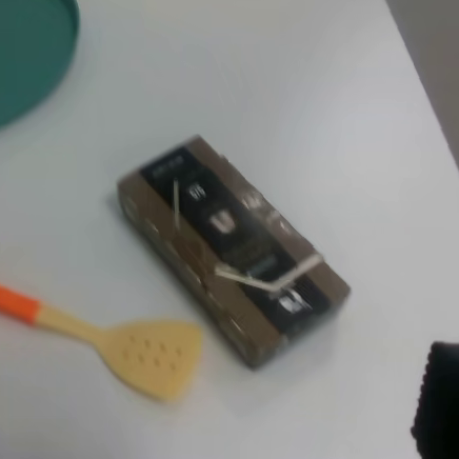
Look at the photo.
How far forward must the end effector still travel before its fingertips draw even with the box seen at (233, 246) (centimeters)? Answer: ~24.6 centimeters
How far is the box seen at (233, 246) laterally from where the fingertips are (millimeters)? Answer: 56 millimeters to the right
